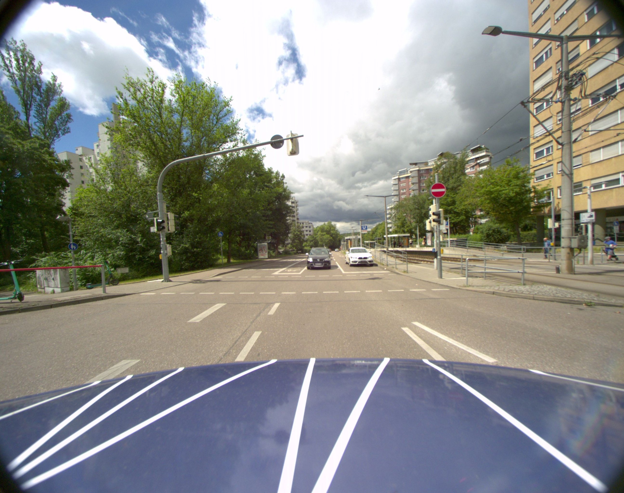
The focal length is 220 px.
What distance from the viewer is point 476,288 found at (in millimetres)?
7564

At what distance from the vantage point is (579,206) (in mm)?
22876

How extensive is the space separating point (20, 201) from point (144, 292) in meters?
20.1

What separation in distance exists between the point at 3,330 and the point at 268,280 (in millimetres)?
7601

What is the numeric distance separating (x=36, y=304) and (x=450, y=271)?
17.0 m

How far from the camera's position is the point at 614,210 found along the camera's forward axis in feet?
75.8

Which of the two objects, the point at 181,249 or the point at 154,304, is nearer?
the point at 154,304

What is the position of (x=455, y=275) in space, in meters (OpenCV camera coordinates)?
(6.82, 1.29, 10.51)

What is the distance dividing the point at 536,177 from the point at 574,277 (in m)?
27.9

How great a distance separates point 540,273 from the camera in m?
10.2

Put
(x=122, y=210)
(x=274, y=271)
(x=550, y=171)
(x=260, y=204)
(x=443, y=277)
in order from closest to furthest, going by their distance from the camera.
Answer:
(x=443, y=277) < (x=274, y=271) < (x=122, y=210) < (x=260, y=204) < (x=550, y=171)

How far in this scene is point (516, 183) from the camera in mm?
24166

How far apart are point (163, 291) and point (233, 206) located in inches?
475

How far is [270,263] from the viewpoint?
23.6m

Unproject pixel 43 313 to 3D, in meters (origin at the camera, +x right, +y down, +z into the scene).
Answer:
(-7.12, 1.71, 5.79)

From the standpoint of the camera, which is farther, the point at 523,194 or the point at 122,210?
the point at 523,194

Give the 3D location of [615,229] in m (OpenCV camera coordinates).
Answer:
(26.05, -1.70, 18.88)

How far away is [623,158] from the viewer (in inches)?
754

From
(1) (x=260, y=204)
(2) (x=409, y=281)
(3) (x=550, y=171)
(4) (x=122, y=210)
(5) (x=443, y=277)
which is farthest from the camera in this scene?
(3) (x=550, y=171)

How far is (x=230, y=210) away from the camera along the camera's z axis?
20162 millimetres

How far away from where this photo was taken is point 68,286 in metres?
12.3

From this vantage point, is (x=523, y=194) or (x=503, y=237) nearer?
(x=523, y=194)

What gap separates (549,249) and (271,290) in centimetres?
1680
